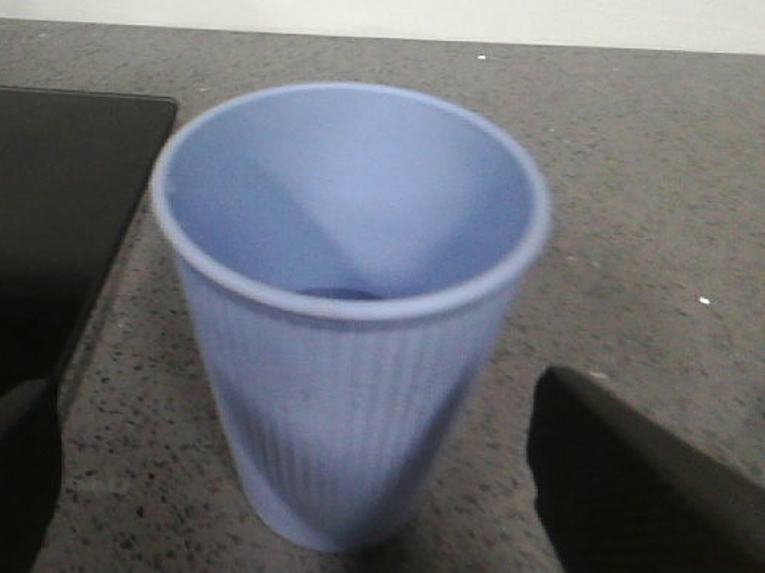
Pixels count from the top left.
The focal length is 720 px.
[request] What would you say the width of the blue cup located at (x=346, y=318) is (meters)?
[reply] That'd be about 0.08m.
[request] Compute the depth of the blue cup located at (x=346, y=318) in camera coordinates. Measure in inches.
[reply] Roughly 5in from the viewpoint.
